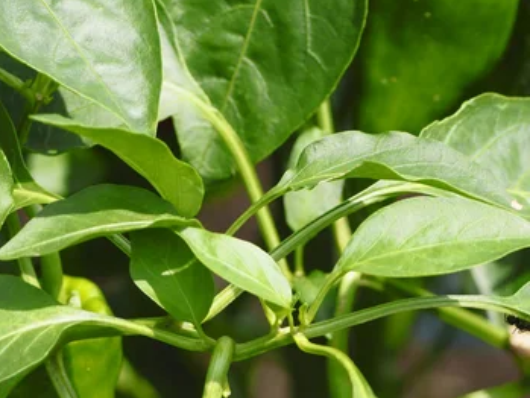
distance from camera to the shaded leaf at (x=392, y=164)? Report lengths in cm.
67.0 cm
